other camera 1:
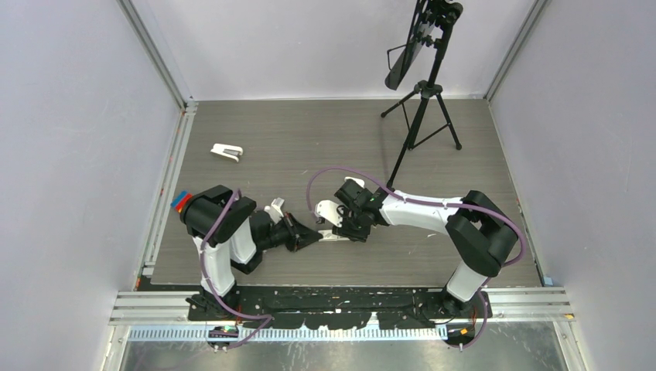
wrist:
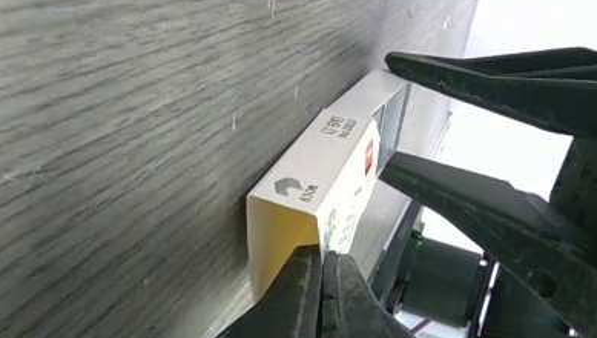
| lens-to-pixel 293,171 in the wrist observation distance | 0.148 meters |
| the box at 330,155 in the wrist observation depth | 0.157 meters |
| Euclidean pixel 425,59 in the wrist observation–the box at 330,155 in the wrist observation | 0.082 meters |
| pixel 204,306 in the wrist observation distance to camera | 0.133 meters |
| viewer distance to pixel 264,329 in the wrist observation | 0.094 meters |
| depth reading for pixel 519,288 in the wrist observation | 0.476 meters |
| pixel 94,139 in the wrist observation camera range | 0.080 meters |
